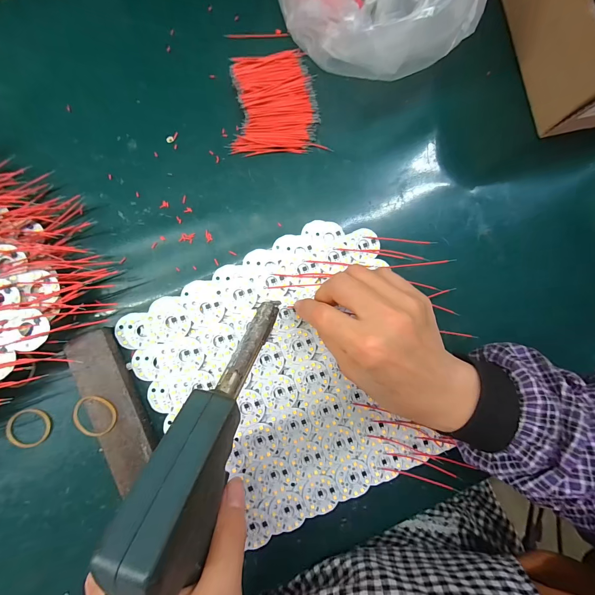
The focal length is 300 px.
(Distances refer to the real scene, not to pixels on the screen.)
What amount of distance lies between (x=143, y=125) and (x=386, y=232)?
0.812 feet

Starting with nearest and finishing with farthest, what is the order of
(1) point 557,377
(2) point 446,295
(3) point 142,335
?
(1) point 557,377 < (3) point 142,335 < (2) point 446,295

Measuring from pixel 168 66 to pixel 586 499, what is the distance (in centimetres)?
49.5

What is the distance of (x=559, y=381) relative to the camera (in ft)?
0.704

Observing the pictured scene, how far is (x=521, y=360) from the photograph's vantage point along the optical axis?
23.0cm

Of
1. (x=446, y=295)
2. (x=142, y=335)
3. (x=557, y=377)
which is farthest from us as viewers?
(x=446, y=295)

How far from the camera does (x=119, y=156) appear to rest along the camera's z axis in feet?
0.905

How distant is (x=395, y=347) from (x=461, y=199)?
19.4 cm

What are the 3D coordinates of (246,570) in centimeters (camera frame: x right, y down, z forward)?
(-4.3, 23.1, 25.5)

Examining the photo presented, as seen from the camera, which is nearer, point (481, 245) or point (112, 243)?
point (112, 243)

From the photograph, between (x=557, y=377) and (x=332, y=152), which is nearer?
(x=557, y=377)

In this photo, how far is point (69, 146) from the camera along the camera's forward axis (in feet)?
0.891

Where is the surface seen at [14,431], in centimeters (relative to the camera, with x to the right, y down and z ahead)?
(-23.3, 11.0, 24.7)

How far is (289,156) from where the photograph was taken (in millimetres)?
289

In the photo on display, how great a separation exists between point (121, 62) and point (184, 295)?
224 millimetres

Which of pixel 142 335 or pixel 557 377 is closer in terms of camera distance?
pixel 557 377

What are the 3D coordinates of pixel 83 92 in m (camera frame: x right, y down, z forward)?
(-0.195, -0.187, 0.274)

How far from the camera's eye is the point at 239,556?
0.169m

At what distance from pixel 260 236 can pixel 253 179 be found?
5.5 cm

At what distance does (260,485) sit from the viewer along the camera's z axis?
10.02 inches

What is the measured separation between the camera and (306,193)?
29.0 cm

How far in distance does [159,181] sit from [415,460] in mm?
342

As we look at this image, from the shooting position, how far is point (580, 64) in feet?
0.812
